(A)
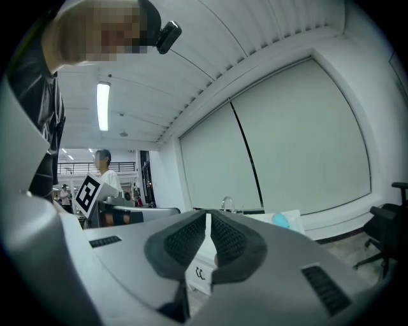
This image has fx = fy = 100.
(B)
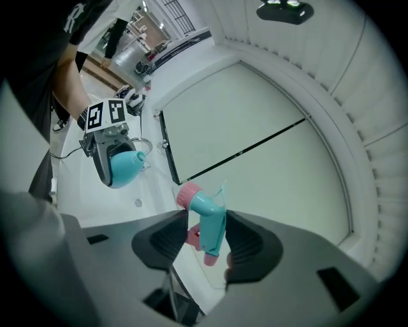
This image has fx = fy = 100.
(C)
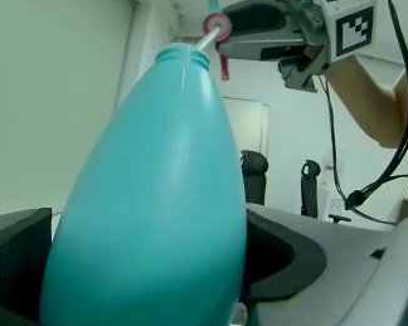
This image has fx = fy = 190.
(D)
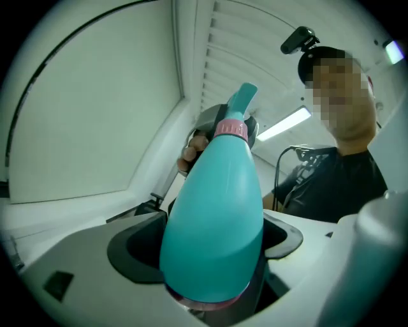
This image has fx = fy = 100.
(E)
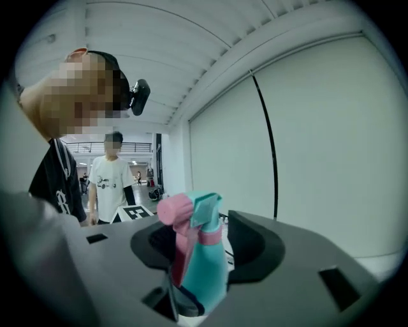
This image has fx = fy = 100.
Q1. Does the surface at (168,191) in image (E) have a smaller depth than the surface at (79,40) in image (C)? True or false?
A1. false

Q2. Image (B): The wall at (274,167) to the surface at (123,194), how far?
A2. ~1.3 metres

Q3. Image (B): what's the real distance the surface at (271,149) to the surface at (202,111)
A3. ~1.2 metres

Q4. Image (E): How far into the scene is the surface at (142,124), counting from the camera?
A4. ~2.6 metres

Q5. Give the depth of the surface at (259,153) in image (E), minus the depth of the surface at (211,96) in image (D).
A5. -0.9 metres

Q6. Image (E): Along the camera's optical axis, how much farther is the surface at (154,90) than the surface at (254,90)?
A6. ~0.5 metres

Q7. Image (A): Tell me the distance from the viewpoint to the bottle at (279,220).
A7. ~0.5 metres

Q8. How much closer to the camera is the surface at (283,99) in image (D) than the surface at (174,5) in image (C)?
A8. 0.8 metres

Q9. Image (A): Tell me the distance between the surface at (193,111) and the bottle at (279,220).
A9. ~2.2 metres

